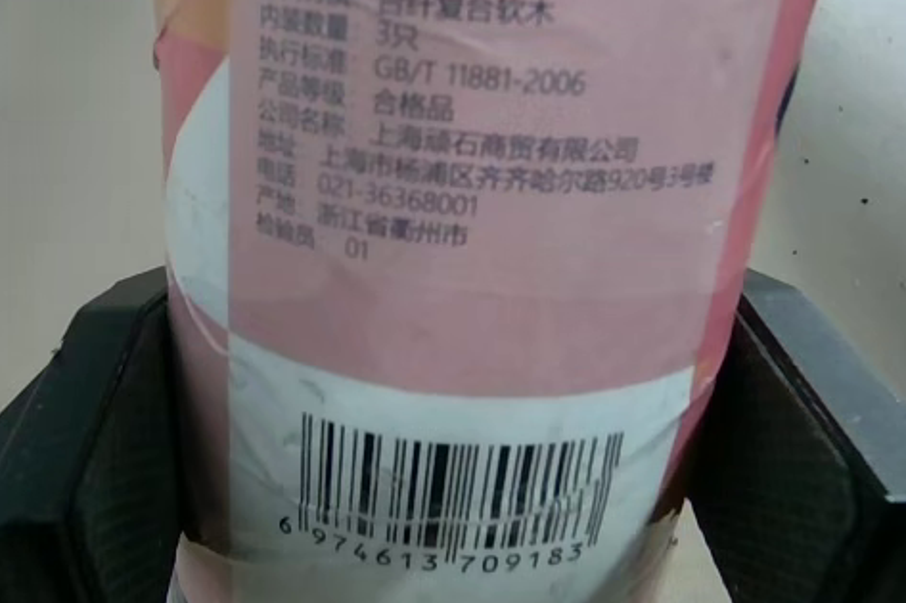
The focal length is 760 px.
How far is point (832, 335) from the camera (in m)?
0.068
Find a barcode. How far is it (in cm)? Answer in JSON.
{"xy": [445, 498], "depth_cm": 6.1}
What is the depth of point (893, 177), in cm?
21.0
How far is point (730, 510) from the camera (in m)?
0.073
